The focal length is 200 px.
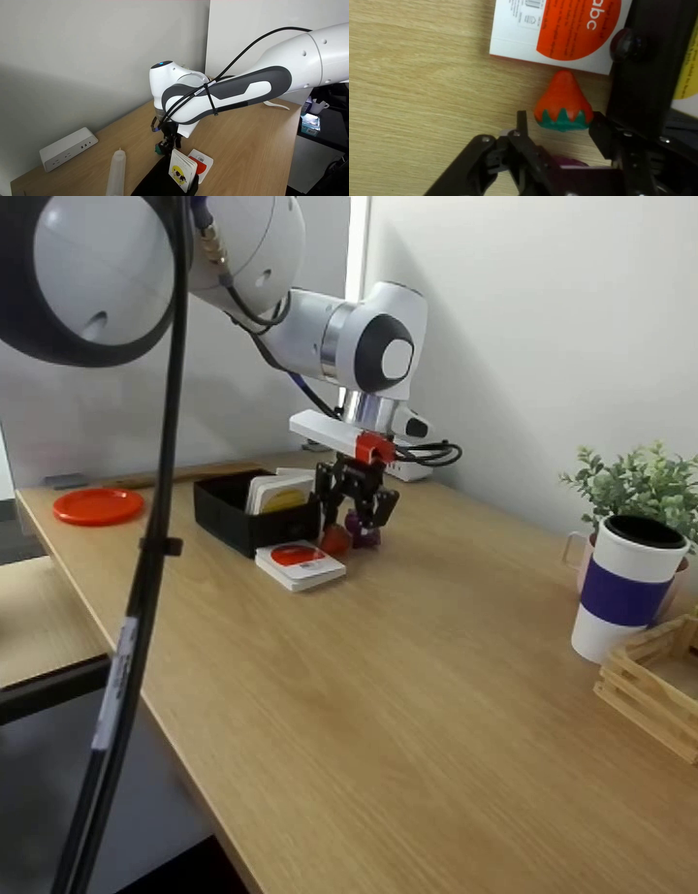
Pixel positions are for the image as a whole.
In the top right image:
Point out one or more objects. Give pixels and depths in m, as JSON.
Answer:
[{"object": "black box", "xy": [638, 81], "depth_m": 0.137}, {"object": "red disc", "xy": [578, 30], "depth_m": 0.154}, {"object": "red fruit plush toy", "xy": [564, 93], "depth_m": 0.152}]

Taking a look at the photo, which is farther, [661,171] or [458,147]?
[458,147]

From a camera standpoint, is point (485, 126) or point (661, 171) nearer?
point (661, 171)

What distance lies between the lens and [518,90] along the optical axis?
0.577 feet

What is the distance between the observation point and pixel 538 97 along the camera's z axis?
17.9 centimetres

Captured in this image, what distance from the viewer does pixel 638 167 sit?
3.47 inches

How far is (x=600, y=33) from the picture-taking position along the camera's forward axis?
0.156 m

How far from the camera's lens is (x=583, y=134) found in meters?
0.190

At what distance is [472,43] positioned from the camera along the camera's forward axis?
0.541ft

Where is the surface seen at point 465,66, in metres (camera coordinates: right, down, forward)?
(-0.049, -0.027, 0.168)

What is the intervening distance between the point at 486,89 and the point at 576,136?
0.313ft

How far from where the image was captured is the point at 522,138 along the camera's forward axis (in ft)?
0.388

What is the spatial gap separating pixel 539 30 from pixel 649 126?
3.91 inches

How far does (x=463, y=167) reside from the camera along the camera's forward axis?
93mm

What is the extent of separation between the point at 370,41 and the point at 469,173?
0.469 feet

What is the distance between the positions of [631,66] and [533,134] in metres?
0.098

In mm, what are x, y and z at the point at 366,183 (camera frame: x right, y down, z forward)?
(-144, 77, 184)

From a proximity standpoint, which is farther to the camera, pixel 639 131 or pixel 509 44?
pixel 509 44
